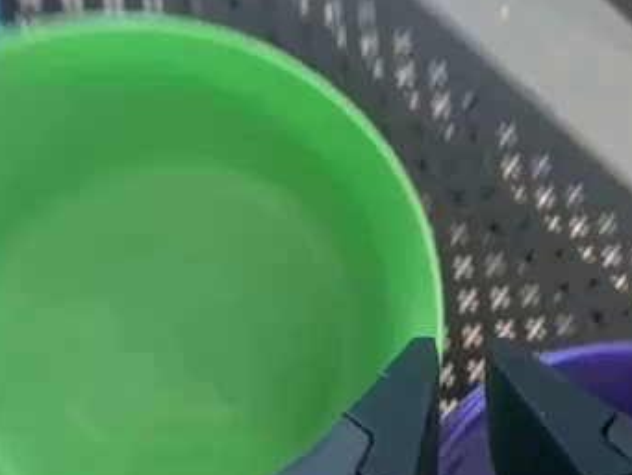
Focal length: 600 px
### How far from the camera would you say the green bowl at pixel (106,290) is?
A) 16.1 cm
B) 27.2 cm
A) 16.1 cm

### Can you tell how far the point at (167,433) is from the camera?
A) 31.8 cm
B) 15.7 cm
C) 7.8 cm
B) 15.7 cm

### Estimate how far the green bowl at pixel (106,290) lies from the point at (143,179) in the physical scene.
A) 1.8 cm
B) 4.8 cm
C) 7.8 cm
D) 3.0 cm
D) 3.0 cm

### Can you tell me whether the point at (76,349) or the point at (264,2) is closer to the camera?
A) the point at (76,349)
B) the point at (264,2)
A) the point at (76,349)

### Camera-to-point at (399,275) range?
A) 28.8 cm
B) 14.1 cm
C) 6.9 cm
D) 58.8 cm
B) 14.1 cm

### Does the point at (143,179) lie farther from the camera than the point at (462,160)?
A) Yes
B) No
B) No

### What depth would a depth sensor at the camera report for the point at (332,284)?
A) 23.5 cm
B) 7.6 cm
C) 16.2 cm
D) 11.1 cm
C) 16.2 cm

